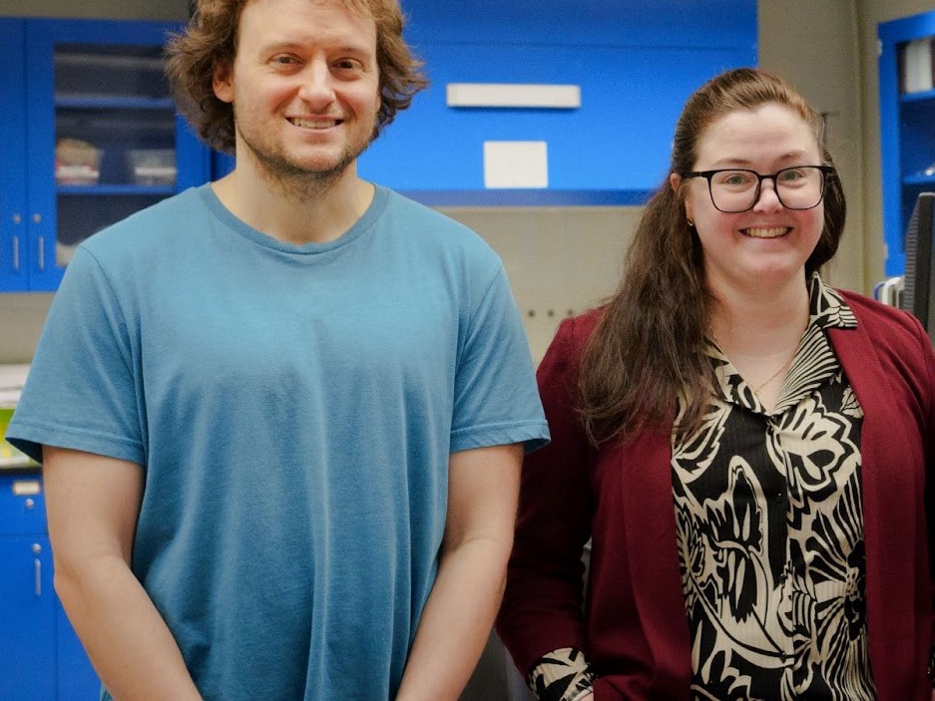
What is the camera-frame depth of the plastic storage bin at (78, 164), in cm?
560.5
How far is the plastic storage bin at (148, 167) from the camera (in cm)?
570.3
